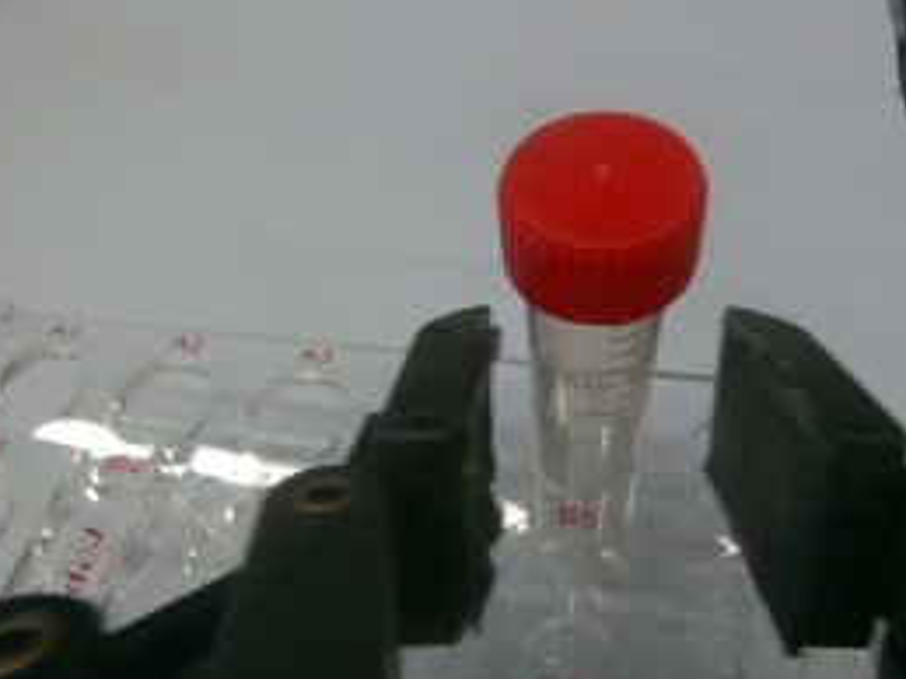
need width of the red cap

1.9 centimeters

